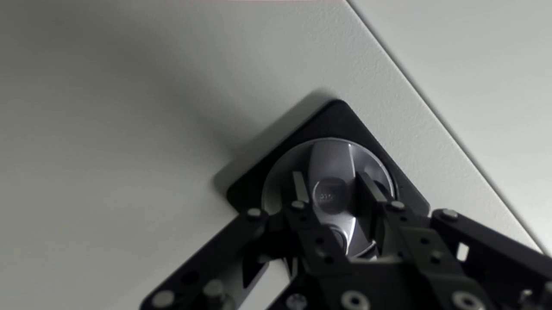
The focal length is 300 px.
Q: How far from the camera would you say the grey door at <129, 172> is? Report lengths in millimeters. Format: JSON
A: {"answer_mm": 176}
Q: Guess how far the surface at <149, 137> is from the lens. Report lengths in millimeters. Format: JSON
A: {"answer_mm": 173}
Q: Distance of the black plate at <340, 121> from the lens? Report lengths in millimeters. Format: JSON
A: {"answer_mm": 175}
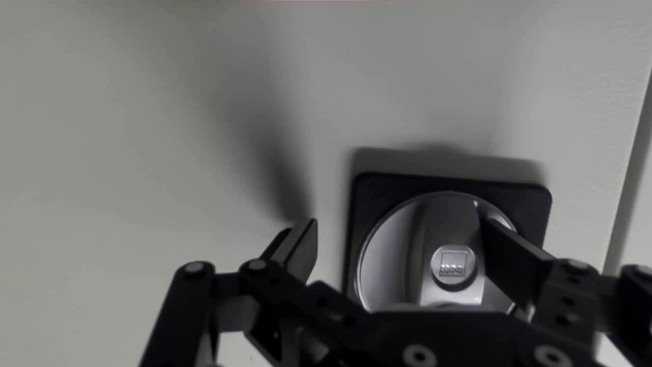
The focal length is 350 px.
Q: How far from the camera would you say the surface at <331, 334> is? Report lengths in millimeters. Format: JSON
A: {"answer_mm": 80}
Q: Guess how far the surface at <332, 76> is from the lens. Report lengths in millimeters. Format: JSON
A: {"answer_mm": 158}
Q: Distance of the grey cabinet door at <153, 126> from the lens? Report lengths in millimeters. Format: JSON
A: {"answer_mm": 165}
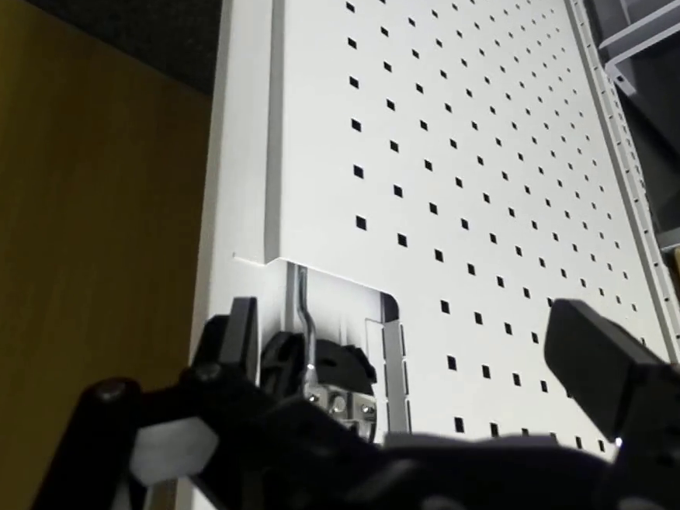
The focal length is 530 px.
Q: How far from the camera would you say the white perforated cabinet door at <319, 166> is? Report lengths in millimeters. Format: JSON
A: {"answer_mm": 319}
Q: Guess how far the surface at <158, 43> is from the lens. Report lengths in millimeters. Format: JSON
A: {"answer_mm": 1285}
Q: Distance of the black latch mechanism at <341, 366> from the lens? Report lengths in millimeters. Format: JSON
A: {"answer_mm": 281}
